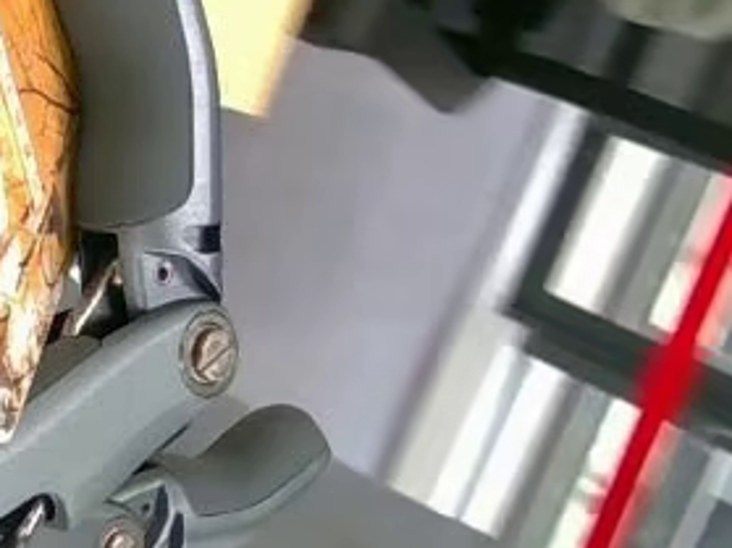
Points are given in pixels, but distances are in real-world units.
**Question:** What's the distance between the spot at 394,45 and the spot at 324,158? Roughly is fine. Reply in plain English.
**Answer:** Straight-line distance, the spot at 394,45 to the spot at 324,158: 179 centimetres.

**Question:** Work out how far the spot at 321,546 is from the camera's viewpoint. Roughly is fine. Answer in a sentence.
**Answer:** The spot at 321,546 is at a depth of 130 centimetres.

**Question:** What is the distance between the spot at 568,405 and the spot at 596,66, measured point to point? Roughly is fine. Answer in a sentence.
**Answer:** The distance from the spot at 568,405 to the spot at 596,66 is 364 centimetres.

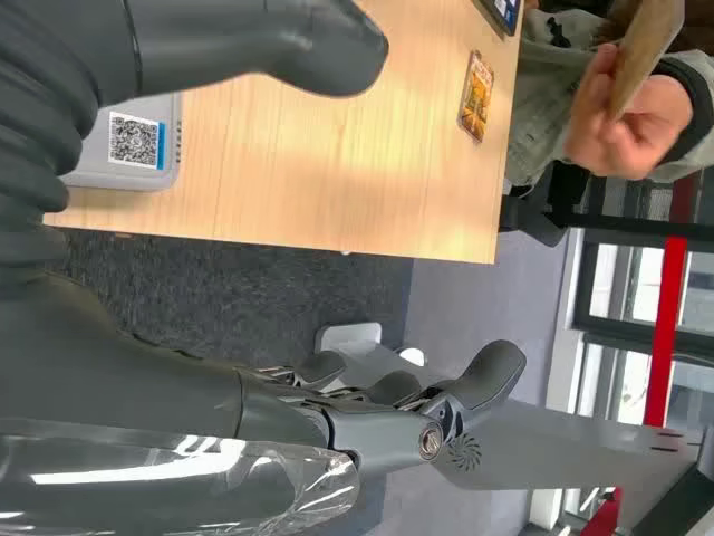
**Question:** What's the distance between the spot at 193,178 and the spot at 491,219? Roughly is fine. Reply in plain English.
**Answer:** Straight-line distance, the spot at 193,178 to the spot at 491,219: 43 centimetres.

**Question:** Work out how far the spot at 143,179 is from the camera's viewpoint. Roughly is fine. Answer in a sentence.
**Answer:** The spot at 143,179 is at a depth of 25 centimetres.

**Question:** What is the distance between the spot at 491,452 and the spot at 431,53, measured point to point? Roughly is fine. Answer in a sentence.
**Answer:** The distance from the spot at 491,452 to the spot at 431,53 is 111 centimetres.

